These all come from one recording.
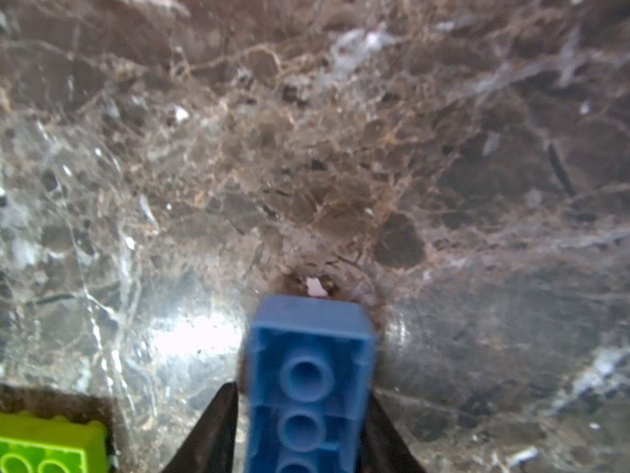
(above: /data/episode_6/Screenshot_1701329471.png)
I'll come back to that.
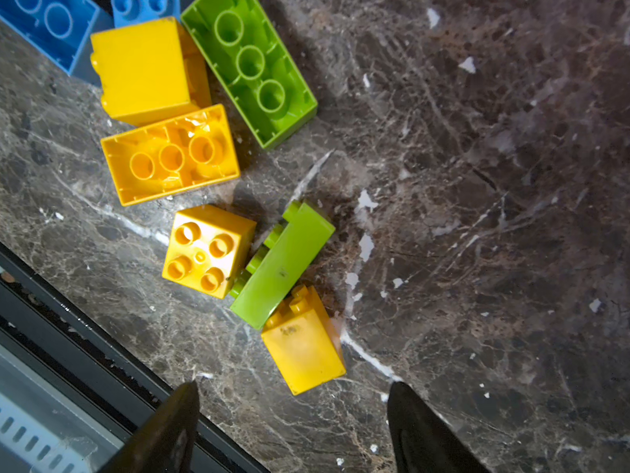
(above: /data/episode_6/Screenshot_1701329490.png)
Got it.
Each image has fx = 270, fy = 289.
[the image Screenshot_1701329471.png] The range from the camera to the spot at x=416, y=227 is 9 cm.
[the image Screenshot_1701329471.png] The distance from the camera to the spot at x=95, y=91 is 8 cm.
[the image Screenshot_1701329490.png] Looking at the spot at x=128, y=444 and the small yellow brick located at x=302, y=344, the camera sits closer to the spot at x=128, y=444.
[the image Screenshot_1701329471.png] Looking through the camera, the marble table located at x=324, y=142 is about 8 cm away.
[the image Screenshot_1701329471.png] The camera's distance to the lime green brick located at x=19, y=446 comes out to 9 cm.
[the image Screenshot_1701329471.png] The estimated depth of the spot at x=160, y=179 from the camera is 8 cm.
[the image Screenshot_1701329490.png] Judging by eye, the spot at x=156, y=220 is 15 cm from the camera.
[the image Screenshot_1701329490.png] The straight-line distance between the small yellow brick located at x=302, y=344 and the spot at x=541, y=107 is 17 cm.
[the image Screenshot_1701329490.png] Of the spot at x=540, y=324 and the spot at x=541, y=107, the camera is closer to the spot at x=541, y=107.
